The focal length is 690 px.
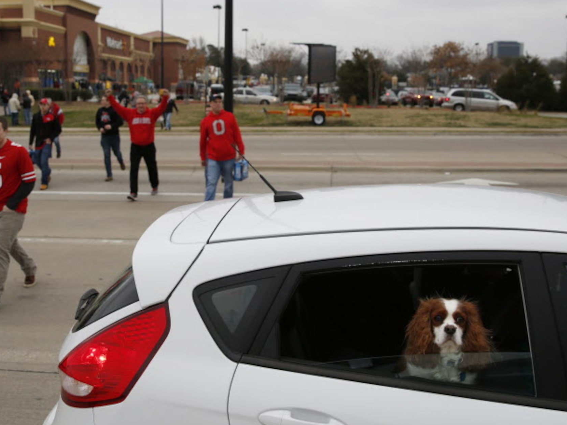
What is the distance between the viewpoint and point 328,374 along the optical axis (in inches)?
86.8

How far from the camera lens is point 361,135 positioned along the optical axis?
24.5 m

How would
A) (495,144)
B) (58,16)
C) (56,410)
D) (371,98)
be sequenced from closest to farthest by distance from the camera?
(56,410) < (495,144) < (371,98) < (58,16)

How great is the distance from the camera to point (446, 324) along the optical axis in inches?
92.6

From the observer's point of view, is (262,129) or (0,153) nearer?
(0,153)

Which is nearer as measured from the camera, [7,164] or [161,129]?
[7,164]

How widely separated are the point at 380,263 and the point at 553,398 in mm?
662

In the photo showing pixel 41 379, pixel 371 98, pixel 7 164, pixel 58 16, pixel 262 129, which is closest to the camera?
pixel 41 379

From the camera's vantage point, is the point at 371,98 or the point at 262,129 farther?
the point at 371,98

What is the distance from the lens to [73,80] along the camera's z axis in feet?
200

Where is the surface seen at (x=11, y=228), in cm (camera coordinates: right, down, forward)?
(-247, 15, 614)

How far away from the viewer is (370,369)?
2300 millimetres

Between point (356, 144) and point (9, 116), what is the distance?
61.0 feet

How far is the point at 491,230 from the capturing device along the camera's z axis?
2.35 m

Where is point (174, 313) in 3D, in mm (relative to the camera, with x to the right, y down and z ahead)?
(-365, 336, 2290)

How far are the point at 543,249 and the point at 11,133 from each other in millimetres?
27415

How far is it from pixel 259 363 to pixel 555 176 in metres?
13.8

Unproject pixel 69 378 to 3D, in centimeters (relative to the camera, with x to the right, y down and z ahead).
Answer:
(-74, 57, 236)

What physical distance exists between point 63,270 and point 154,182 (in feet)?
16.1

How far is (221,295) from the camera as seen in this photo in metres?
2.30

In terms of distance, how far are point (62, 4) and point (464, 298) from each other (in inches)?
2527

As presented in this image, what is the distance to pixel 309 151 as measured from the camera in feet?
63.1

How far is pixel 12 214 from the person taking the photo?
614 centimetres
